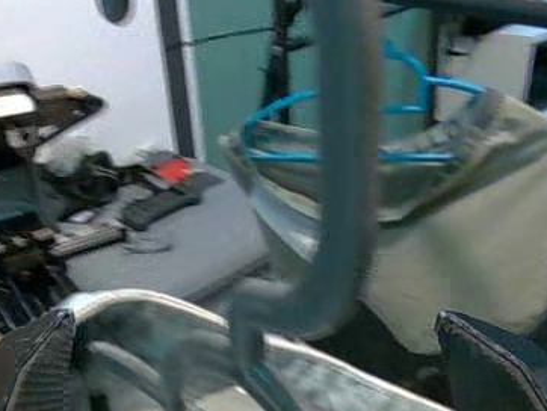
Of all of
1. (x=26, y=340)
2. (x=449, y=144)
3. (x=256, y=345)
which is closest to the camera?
(x=26, y=340)

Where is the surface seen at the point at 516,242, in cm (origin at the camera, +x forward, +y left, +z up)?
(60.6, -22.8, -3.6)

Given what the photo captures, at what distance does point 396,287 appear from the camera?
2.084 ft

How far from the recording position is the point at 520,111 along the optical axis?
0.59 meters

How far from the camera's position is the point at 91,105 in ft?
0.98

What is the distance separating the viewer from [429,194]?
0.61 meters

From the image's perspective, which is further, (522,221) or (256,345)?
(522,221)

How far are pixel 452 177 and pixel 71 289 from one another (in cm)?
42.4

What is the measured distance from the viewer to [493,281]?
0.61 m

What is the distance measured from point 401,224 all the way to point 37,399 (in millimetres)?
572

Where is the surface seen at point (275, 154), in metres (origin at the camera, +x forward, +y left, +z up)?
(0.639, -0.001, 0.052)

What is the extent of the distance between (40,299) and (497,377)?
0.747 feet

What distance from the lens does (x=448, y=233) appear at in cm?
61.2

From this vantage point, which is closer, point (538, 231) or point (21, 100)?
point (21, 100)

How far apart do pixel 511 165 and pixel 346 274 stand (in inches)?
21.23

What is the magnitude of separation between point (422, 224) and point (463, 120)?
105mm

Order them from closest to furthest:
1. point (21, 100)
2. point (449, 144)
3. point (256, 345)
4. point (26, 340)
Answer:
1. point (26, 340)
2. point (256, 345)
3. point (21, 100)
4. point (449, 144)

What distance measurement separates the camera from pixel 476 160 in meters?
0.60

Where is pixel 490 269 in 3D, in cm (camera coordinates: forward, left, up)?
(60.7, -20.5, -6.2)

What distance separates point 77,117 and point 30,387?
23.6 cm

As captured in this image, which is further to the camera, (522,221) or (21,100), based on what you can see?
(522,221)

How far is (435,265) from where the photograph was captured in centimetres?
61.2

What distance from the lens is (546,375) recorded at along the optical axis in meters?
0.09
